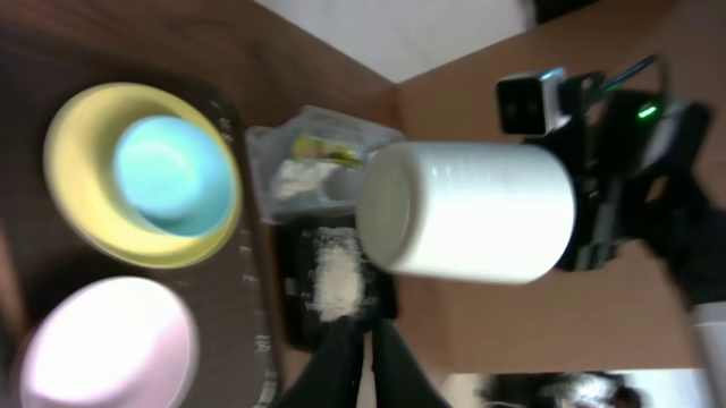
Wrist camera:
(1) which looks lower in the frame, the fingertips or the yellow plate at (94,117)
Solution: the fingertips
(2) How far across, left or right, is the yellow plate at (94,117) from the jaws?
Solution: 24.5 cm left
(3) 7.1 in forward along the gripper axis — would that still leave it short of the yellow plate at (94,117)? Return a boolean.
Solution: true
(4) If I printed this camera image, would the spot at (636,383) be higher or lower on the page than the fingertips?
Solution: lower
